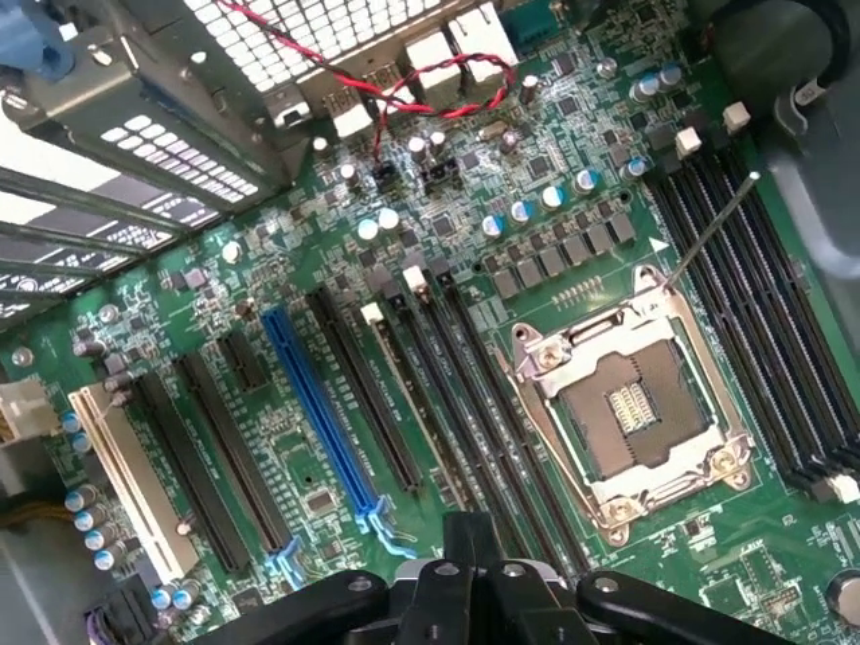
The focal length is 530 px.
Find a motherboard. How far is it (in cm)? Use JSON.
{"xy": [444, 328], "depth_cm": 21.6}
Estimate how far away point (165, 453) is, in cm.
21.4
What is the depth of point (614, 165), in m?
0.216
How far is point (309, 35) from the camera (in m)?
0.161
